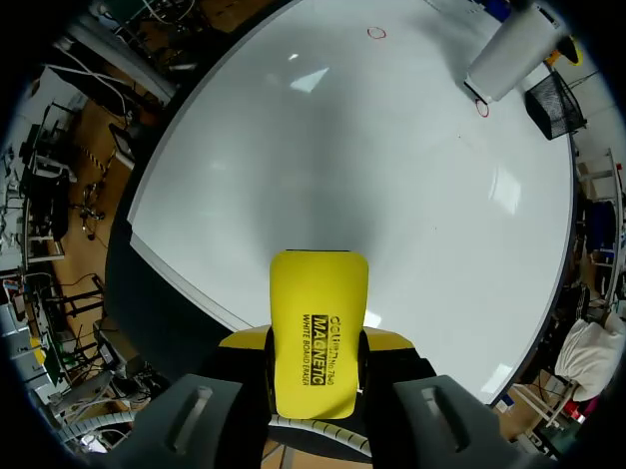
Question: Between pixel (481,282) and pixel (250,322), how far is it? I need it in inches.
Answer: Roughly 9.2in

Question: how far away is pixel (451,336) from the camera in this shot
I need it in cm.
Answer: Roughly 16.3cm

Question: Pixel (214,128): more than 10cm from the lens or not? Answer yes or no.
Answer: Yes

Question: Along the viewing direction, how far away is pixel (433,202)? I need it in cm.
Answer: Roughly 16.6cm

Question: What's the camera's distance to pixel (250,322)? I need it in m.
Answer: Roughly 0.178m

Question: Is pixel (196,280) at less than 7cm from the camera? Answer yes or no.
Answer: No

